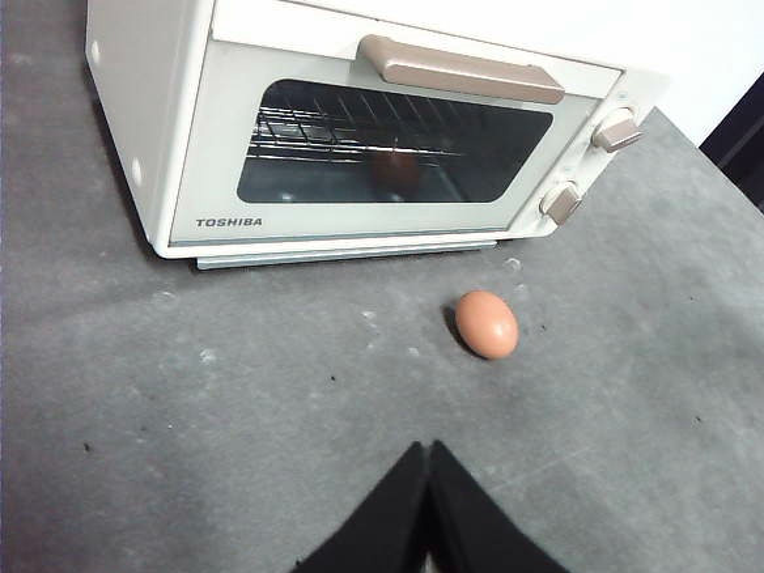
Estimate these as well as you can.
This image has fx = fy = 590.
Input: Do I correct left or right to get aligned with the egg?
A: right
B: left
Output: A
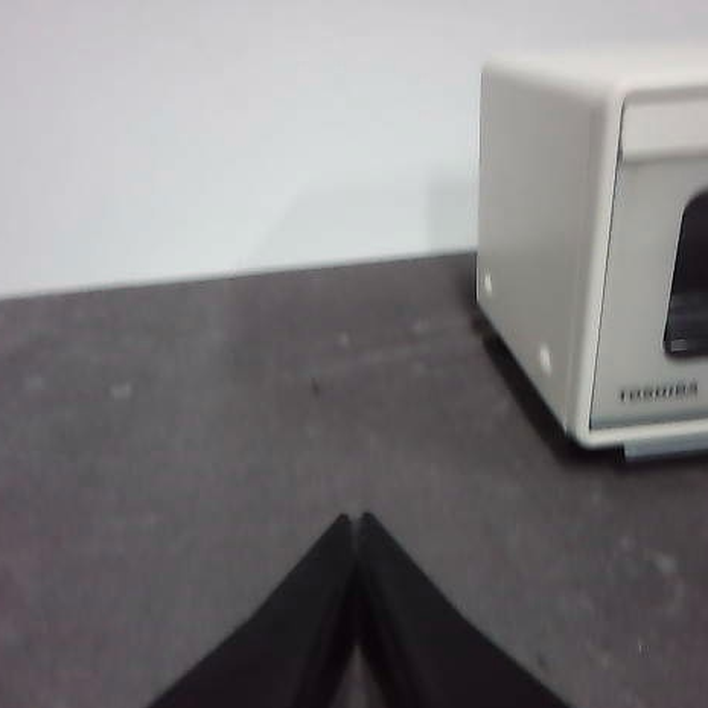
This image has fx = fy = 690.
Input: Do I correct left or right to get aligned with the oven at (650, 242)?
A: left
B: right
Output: B
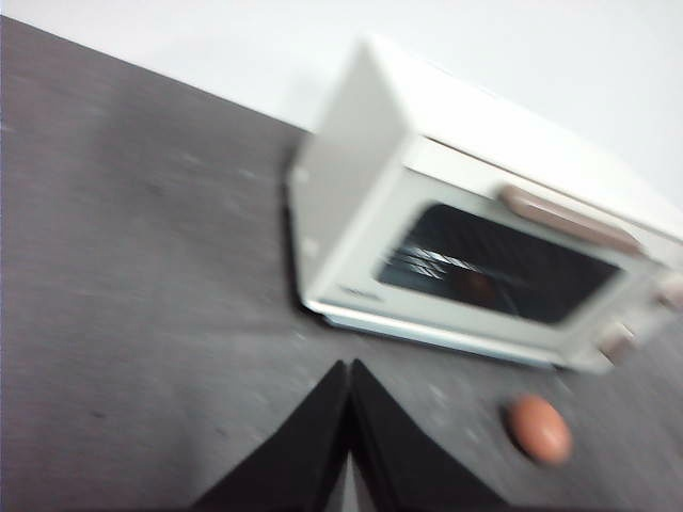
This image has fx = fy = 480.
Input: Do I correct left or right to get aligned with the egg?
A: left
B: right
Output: B
